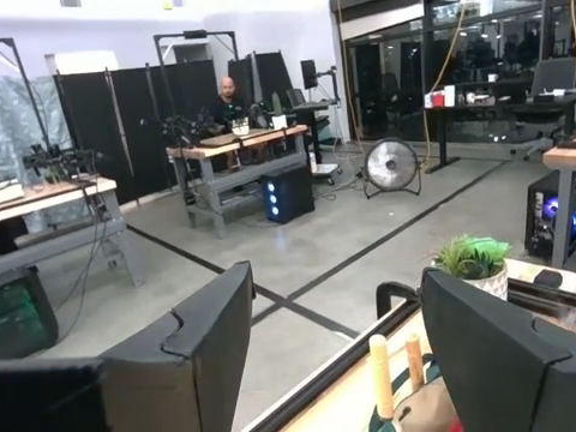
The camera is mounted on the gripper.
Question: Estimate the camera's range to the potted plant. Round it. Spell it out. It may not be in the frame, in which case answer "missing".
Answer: Sixty-six centimetres.

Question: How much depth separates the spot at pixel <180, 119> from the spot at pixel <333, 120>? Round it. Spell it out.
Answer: Two hundred twenty-two centimetres.

